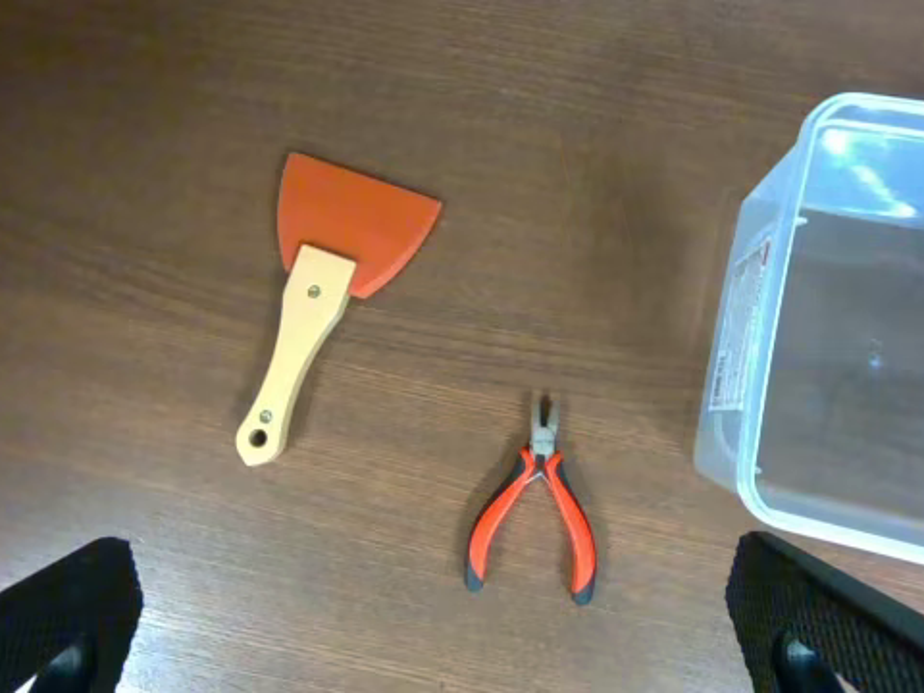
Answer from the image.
- Exercise: find the lateral displacement from the fingertips to the wooden handle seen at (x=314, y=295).
(A) left: 71mm (B) right: 71mm
- A
- By how much should the gripper move forward to bring its tips level with the container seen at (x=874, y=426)?
(A) 108mm (B) 216mm (C) 53mm (D) 27mm
- B
- Find the left/right offset of the container relative to the tips of the gripper.
(A) left: 240mm (B) right: 240mm
- B
